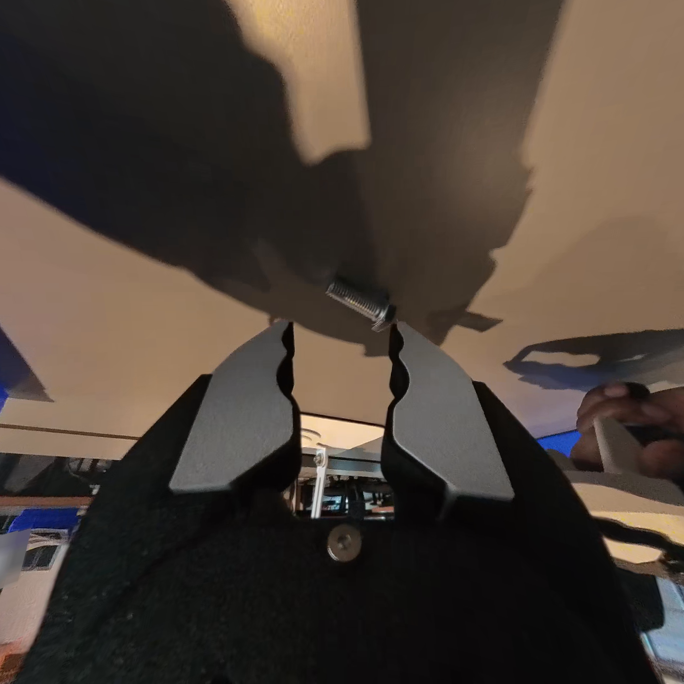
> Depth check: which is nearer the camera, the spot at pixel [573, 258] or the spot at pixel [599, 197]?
The spot at pixel [599, 197].
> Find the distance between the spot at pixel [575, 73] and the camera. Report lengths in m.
0.08 metres.
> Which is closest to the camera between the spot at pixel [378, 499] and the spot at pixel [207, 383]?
The spot at pixel [207, 383].
